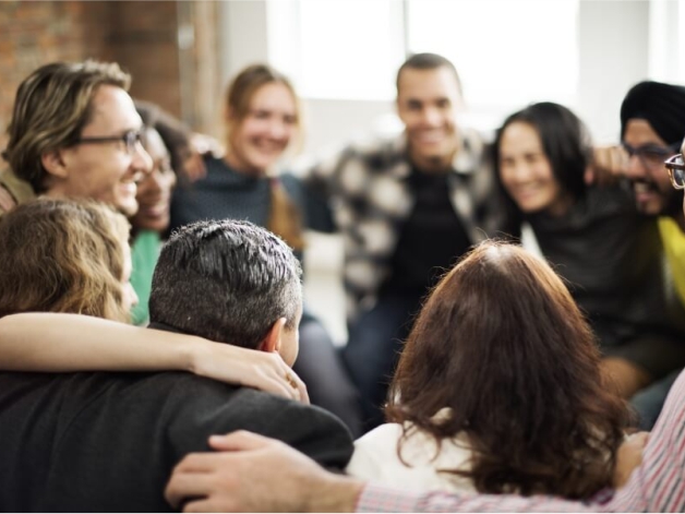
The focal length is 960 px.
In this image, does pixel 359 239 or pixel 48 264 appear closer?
pixel 48 264

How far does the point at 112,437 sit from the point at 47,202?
0.66 metres

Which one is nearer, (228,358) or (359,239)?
(228,358)

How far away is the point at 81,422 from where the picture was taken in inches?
57.8

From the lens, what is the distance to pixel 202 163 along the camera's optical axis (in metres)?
3.32

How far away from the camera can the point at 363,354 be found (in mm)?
3140

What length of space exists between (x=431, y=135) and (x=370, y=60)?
2333mm

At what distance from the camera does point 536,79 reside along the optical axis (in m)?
5.02

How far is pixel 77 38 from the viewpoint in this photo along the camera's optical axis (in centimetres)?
512

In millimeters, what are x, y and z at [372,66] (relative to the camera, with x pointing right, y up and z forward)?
(168, 1070, 5404)

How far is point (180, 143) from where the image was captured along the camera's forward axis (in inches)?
126

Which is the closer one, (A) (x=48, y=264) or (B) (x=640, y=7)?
(A) (x=48, y=264)

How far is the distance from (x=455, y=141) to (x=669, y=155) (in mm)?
793

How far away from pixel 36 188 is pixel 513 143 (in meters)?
1.41

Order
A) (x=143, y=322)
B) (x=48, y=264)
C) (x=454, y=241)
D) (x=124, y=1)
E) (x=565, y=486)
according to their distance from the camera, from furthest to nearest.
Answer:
(x=124, y=1) > (x=454, y=241) > (x=143, y=322) > (x=48, y=264) > (x=565, y=486)

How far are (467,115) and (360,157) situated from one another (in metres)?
1.84

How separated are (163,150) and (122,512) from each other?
171 cm

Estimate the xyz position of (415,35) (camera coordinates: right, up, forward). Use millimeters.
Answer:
(392, 1196, 5202)

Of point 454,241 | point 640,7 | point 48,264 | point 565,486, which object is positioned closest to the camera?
point 565,486

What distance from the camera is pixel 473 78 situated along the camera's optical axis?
16.8ft

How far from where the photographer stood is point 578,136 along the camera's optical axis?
2.93 meters

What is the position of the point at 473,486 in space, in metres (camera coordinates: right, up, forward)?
(0.19, -0.34, 1.41)

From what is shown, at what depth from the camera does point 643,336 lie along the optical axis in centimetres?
282
